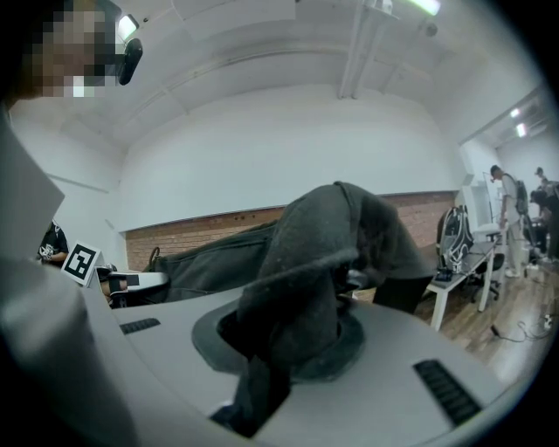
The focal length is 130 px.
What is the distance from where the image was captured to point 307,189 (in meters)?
1.135

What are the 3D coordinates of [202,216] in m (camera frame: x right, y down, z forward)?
(-0.799, -0.047, 1.243)

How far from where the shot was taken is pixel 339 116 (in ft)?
3.764

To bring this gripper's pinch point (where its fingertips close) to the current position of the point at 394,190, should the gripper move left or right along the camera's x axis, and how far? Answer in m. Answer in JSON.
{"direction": "right", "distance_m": 1.151}

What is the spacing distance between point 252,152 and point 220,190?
0.496m

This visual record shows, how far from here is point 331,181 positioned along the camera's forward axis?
3.668 ft

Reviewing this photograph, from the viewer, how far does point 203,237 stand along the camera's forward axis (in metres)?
1.338

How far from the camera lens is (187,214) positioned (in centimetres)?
123.6

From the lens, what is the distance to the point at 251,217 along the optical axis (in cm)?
129.5

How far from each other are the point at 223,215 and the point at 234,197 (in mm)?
271

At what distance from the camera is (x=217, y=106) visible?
4.266 ft

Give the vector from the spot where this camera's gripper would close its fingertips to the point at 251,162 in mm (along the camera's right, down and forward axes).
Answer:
(-269, -622, 1090)

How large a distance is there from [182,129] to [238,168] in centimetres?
119.1

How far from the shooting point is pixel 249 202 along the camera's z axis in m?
1.177

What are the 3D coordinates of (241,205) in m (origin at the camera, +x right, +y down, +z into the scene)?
(-0.352, -0.147, 1.182)

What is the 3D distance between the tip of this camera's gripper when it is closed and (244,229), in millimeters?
1241

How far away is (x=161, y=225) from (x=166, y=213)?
34.1 cm

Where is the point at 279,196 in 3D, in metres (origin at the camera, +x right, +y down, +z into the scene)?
(-0.005, -0.220, 1.155)

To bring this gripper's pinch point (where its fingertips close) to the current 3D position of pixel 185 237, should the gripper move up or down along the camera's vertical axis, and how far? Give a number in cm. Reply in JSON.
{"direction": "down", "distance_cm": 13.2}

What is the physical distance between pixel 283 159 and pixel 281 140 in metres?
0.224

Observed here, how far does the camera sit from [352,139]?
3.672ft

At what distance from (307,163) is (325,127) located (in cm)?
48.5
